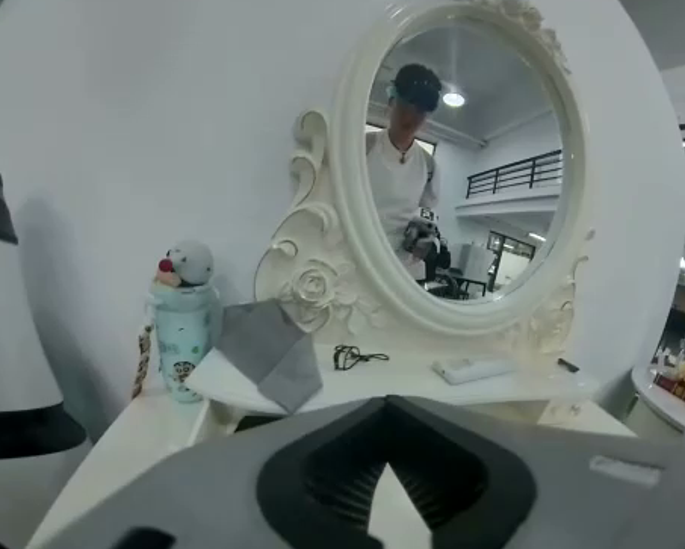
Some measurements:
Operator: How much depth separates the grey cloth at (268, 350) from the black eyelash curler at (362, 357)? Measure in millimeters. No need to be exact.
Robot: Just about 43mm.
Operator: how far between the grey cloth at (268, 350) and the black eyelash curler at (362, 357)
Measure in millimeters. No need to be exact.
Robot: Roughly 127mm.
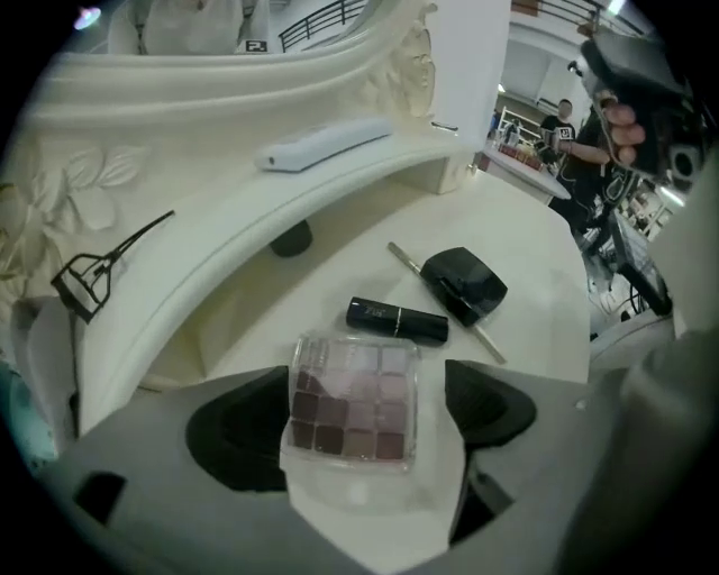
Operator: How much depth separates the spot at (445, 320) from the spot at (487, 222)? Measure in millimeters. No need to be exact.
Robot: Just about 104mm.
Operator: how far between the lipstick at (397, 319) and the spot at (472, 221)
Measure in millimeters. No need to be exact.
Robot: Roughly 208mm.
